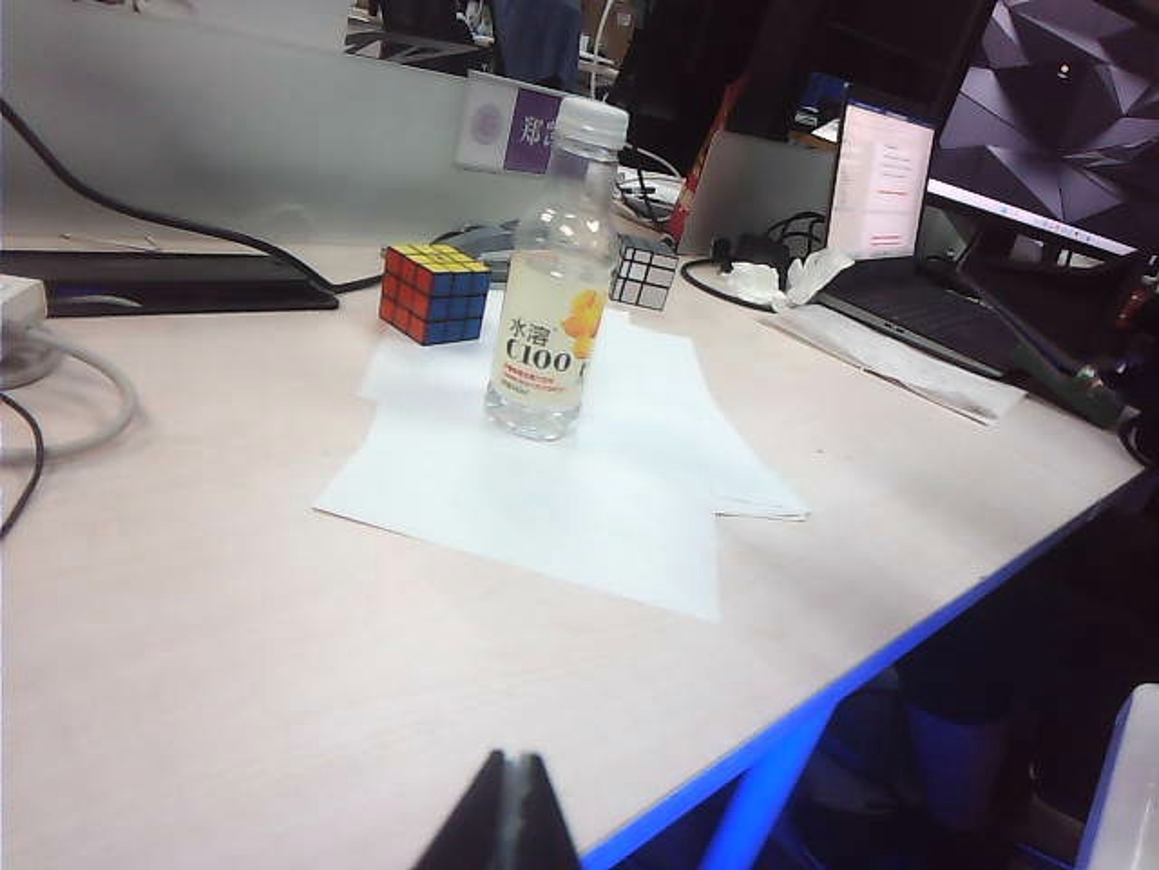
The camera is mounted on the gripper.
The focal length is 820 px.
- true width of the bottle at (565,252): 59 mm
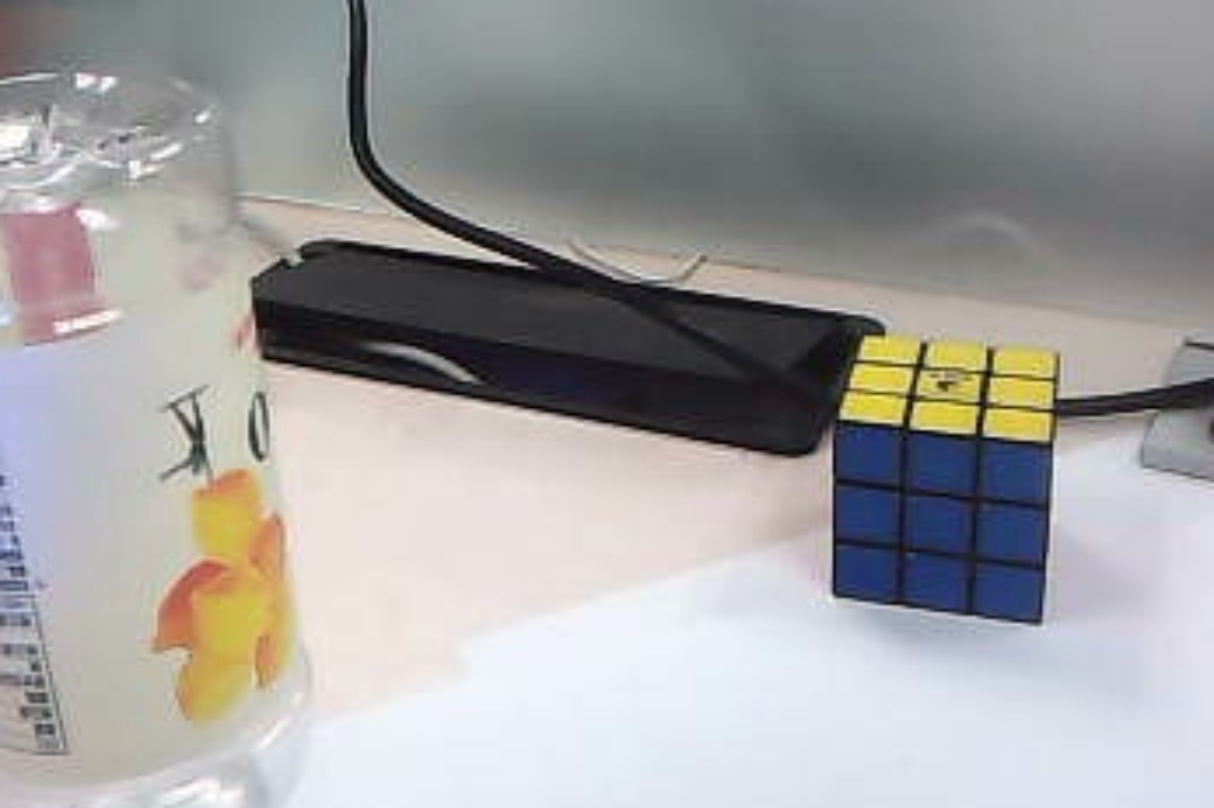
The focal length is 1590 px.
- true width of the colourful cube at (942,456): 56 mm
